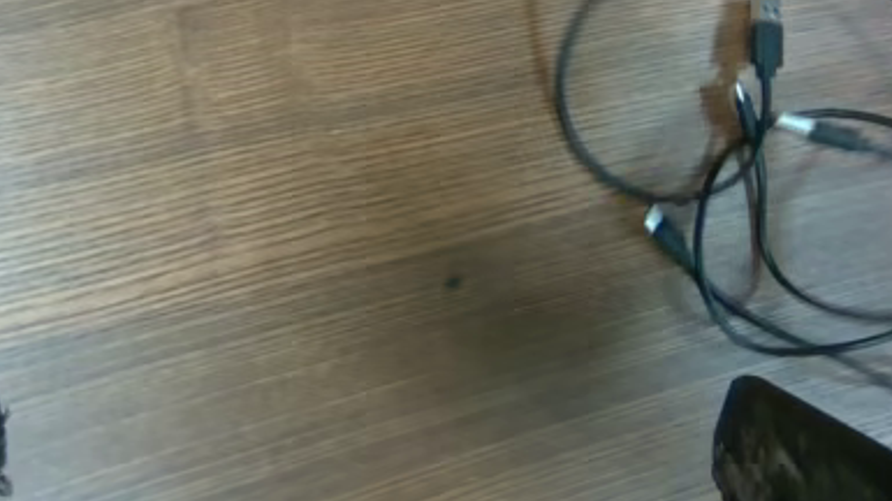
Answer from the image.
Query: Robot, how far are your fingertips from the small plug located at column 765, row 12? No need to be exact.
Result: around 28 cm
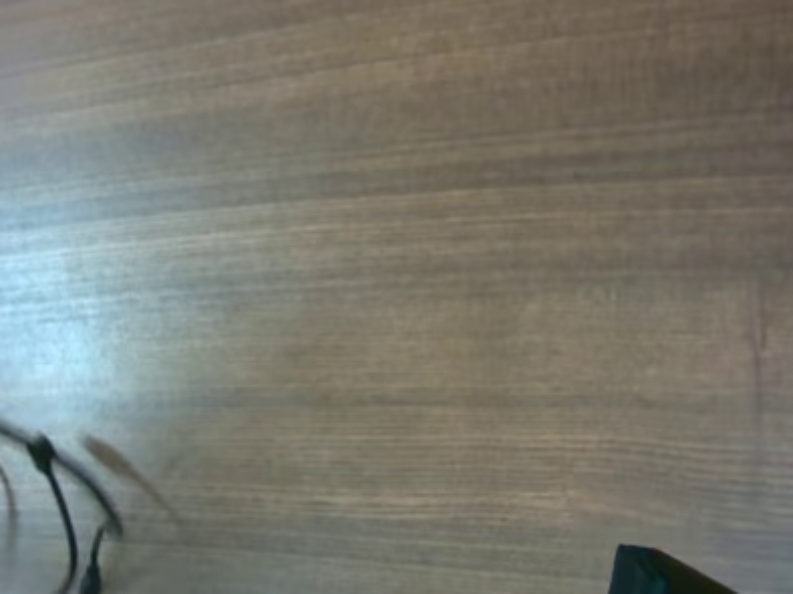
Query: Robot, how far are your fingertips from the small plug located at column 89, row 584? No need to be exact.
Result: around 28 cm
